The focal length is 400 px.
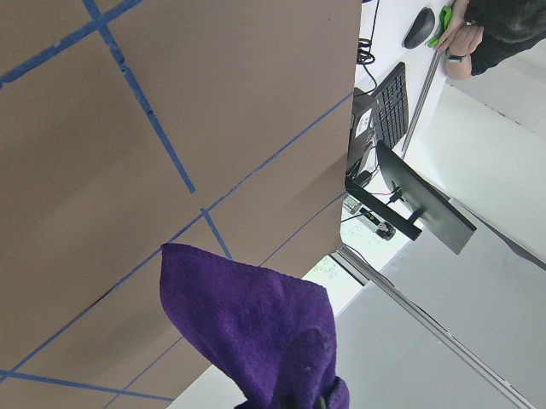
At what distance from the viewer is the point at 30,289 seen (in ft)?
1.764

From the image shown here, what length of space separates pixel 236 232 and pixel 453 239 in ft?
2.132

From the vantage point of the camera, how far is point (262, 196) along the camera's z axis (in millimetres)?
845

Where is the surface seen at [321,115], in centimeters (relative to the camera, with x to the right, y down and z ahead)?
(9.6, -18.5, 80.1)

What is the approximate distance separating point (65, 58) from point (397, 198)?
1.068 meters

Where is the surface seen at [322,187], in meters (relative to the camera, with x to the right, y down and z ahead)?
(0.132, -0.051, 1.057)

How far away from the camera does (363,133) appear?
110.2 centimetres

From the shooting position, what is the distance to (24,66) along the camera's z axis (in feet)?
1.170

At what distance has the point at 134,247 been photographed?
644 millimetres

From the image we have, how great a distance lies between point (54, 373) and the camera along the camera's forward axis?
71.0 centimetres

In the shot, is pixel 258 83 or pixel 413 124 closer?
pixel 258 83

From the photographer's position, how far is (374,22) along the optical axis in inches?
34.62

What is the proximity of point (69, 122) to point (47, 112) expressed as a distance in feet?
0.089

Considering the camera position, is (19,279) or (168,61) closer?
(168,61)

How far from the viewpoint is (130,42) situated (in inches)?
16.31

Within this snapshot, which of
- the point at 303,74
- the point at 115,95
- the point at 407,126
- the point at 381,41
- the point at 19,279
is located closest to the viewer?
the point at 115,95

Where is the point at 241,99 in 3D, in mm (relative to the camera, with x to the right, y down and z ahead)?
(-49, -162, 595)

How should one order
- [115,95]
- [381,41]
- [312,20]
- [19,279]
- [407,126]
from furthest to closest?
[407,126] > [381,41] > [312,20] > [19,279] > [115,95]

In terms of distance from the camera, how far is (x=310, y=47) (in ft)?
2.084

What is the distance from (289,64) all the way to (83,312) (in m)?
0.525

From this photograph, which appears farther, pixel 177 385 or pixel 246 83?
pixel 177 385

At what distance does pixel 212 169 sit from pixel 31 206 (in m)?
0.278

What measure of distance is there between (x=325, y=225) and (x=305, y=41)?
74.5 centimetres
